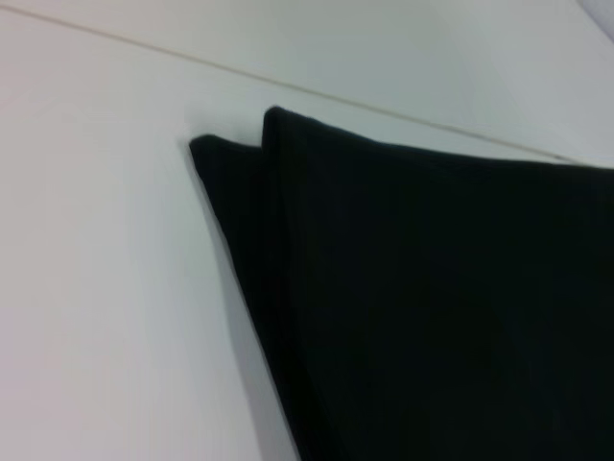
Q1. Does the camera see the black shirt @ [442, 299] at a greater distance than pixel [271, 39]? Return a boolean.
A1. False

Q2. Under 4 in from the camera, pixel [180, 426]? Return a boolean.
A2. False

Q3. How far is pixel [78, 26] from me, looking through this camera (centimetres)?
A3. 30.4

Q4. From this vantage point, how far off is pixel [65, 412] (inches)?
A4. 7.3

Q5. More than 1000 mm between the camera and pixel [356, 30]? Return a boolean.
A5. False

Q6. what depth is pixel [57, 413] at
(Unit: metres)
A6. 0.184

